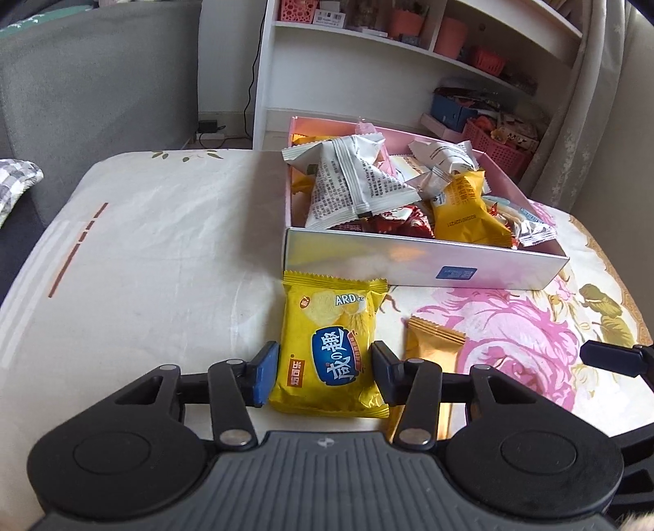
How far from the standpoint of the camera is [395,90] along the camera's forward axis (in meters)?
0.977

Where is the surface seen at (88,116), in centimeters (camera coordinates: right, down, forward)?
(-36.2, -24.8, 31.0)

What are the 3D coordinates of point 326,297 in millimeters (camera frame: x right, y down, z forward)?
(1, 11, 167)

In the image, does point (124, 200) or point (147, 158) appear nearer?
point (124, 200)

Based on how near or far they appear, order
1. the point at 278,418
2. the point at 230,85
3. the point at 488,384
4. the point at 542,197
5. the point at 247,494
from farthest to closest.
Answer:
1. the point at 230,85
2. the point at 542,197
3. the point at 278,418
4. the point at 488,384
5. the point at 247,494

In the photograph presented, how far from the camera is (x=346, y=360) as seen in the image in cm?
14.3

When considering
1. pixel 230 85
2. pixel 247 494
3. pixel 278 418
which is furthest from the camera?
pixel 230 85

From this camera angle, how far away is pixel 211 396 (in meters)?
0.077

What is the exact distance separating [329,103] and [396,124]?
286 mm

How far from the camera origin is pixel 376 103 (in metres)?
1.020

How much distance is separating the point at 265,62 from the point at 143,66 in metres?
0.276

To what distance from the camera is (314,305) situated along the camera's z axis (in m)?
0.163

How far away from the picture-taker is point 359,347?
0.486 feet

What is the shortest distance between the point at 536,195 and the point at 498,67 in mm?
475

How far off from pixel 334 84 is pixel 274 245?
3.272 feet

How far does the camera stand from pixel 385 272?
0.202 m

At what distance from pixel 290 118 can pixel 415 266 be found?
1.038 meters

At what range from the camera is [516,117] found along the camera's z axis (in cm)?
75.0

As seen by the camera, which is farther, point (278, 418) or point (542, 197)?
point (542, 197)

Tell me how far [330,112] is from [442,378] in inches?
45.32

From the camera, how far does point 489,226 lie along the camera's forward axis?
20.5cm

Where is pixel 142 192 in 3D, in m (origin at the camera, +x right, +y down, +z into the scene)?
(-0.168, -0.078, 0.236)

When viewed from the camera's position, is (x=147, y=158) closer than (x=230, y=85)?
Yes
